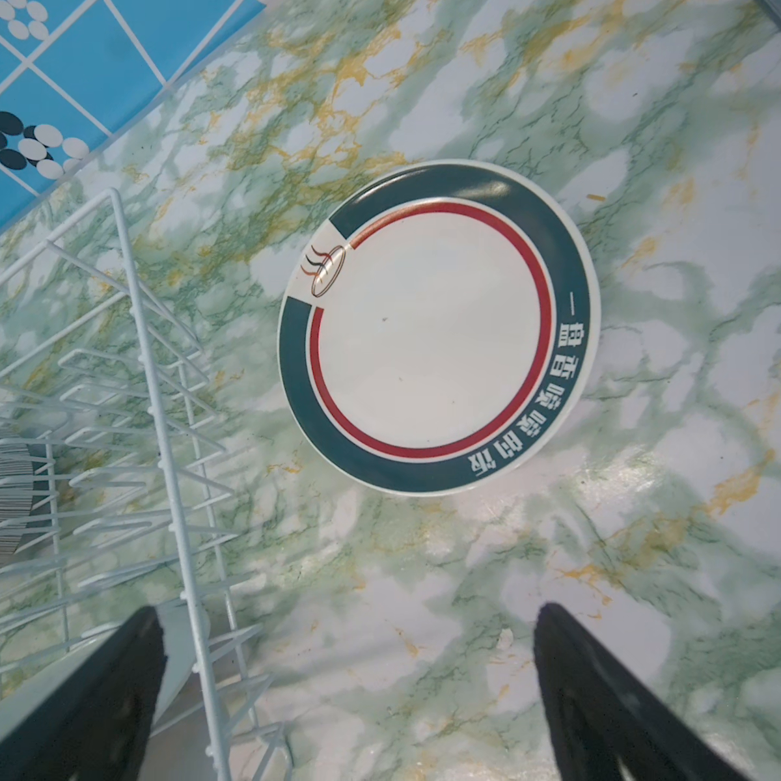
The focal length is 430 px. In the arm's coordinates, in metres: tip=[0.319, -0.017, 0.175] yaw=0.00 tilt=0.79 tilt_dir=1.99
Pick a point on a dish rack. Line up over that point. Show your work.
Dish rack: at (101, 394)
Spot straight below the gripper: (455, 546)
Gap right in the picture ≈ -0.300 m
Gap up in the picture ≈ 0.106 m
Picture right, in the arm's axes = (cos(yaw), sin(yaw)) = (cos(0.00), sin(0.00)) = (1.000, 0.000)
Picture up, in the arm's axes = (-sin(yaw), cos(yaw)) = (0.000, 1.000)
Move = gap right × picture right + gap up × picture up = -0.300 × (1.000, 0.000) + 0.106 × (0.000, 1.000) = (-0.300, 0.106) m
New position = tip + move = (0.319, -0.017) + (-0.300, 0.106) = (0.019, 0.089) m
Length of the move = √((-0.300)² + 0.106²) = 0.318 m
Lined up already (within 0.02 m)? 0.318 ≥ 0.02, so no
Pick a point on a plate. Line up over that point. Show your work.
Plate: at (439, 329)
Spot straight below the gripper: (455, 546)
Gap right in the picture ≈ 0.001 m
Gap up in the picture ≈ 0.113 m
Picture right, in the arm's axes = (cos(yaw), sin(yaw)) = (cos(0.00), sin(0.00)) = (1.000, 0.000)
Picture up, in the arm's axes = (-sin(yaw), cos(yaw)) = (0.000, 1.000)
Move = gap right × picture right + gap up × picture up = 0.001 × (1.000, 0.000) + 0.113 × (0.000, 1.000) = (0.001, 0.113) m
New position = tip + move = (0.319, -0.017) + (0.001, 0.113) = (0.320, 0.096) m
Length of the move = √(0.001² + 0.113²) = 0.113 m
Lined up already (within 0.02 m)? 0.113 ≥ 0.02, so no
